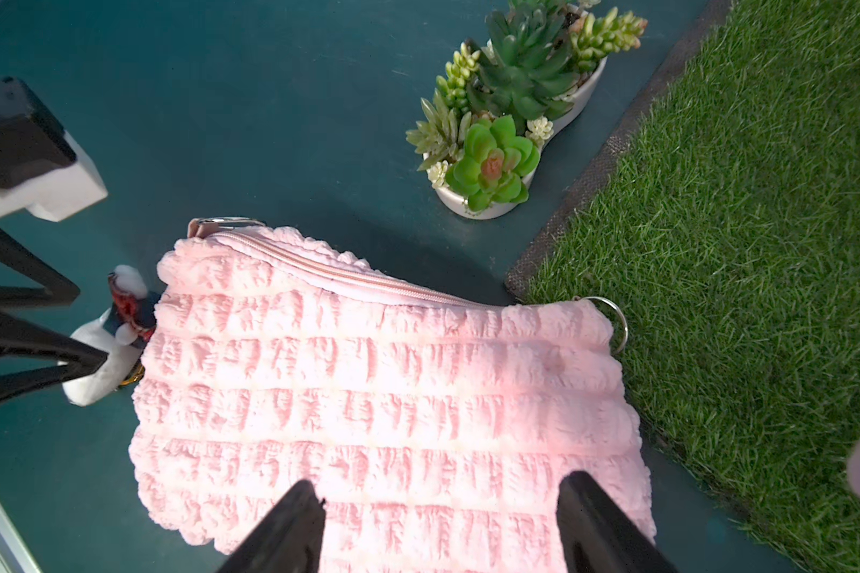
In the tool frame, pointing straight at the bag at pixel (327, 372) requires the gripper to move down.
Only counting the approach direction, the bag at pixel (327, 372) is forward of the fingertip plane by 4.0 inches.
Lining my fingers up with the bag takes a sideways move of 2.5 inches to the left.
